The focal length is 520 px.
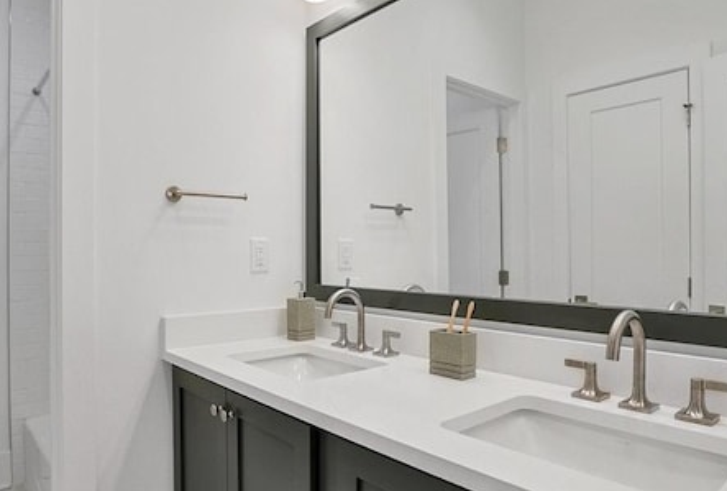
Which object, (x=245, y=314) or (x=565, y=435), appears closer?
(x=565, y=435)

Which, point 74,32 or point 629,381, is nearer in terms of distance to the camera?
point 629,381

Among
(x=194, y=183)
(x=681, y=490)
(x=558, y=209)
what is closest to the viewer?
(x=681, y=490)

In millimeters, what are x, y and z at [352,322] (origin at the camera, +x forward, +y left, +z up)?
(1806, 40, -270)

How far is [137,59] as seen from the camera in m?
1.65

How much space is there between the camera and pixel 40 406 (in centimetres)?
273

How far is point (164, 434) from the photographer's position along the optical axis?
1673mm

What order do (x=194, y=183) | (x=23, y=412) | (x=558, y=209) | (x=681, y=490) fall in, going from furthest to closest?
(x=23, y=412), (x=194, y=183), (x=558, y=209), (x=681, y=490)

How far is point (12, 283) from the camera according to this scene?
2.69 metres

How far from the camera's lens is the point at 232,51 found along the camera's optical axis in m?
1.86

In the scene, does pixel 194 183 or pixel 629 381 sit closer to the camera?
pixel 629 381

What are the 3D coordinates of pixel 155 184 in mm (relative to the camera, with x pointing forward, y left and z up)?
(1675, 668, 192)

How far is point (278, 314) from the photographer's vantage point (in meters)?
1.94

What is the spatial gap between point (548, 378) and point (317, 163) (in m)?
1.16

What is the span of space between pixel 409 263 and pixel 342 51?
84 centimetres

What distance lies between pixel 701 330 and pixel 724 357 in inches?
2.4

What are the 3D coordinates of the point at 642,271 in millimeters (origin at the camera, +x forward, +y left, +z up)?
(1169, -618, -60)

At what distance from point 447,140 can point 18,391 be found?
101 inches

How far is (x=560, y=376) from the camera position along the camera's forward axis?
1.22 meters

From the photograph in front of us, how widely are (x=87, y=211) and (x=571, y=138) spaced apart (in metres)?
1.36

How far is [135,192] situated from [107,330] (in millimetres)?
433

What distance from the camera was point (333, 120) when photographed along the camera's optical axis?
1982mm

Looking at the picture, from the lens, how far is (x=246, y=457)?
4.24 feet
